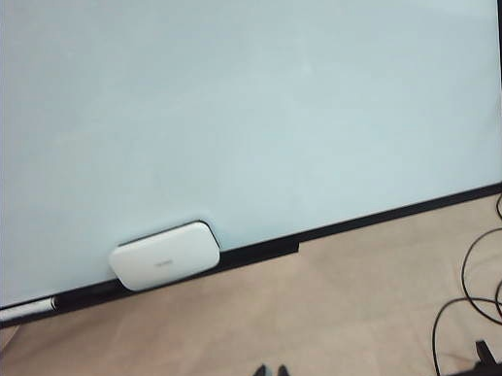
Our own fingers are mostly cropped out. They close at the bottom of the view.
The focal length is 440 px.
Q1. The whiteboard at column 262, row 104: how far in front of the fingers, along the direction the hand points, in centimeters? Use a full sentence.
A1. Along where the gripper points, the separation between its tips and the whiteboard at column 262, row 104 is 41.1cm.

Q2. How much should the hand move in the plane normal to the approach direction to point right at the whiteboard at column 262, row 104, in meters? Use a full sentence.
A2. The sideways and vertical offset from the gripper's axis to the whiteboard at column 262, row 104 is 0.057m left and 0.084m down.

